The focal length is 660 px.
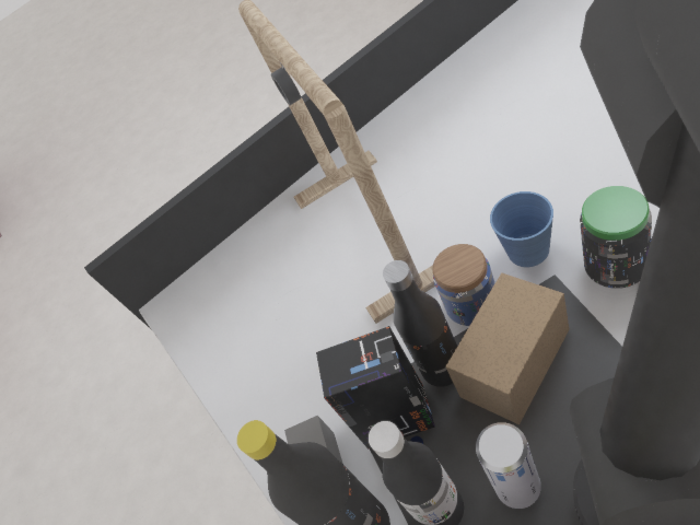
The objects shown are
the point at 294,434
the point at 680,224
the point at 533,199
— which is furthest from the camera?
the point at 533,199

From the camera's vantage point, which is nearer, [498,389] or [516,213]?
[498,389]

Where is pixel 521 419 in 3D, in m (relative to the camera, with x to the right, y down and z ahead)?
(0.212, 0.195, 0.808)

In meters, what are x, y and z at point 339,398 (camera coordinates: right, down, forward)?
(-0.012, 0.154, 0.743)

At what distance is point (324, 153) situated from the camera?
1109 mm

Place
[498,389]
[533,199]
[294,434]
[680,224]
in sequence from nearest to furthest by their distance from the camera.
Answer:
[680,224]
[498,389]
[294,434]
[533,199]

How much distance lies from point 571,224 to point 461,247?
199mm

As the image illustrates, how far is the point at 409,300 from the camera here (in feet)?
2.42

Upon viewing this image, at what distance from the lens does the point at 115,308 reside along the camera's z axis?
7.640 feet

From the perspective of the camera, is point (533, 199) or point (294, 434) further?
point (533, 199)

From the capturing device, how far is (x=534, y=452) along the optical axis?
2.573 feet

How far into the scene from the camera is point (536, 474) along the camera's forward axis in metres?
0.72

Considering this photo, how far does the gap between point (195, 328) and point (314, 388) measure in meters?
0.26

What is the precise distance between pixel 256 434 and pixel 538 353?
0.38 meters

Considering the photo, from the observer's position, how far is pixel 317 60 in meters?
2.81

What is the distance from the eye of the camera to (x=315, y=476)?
0.63m

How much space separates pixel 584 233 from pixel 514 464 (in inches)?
12.56

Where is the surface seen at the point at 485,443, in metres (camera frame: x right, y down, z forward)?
(0.139, 0.187, 0.674)

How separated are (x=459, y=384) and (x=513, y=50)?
2.317 feet

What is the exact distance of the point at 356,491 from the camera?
0.69m

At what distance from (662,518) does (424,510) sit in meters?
0.23

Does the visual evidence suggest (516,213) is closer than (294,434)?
No

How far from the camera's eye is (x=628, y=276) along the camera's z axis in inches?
33.20
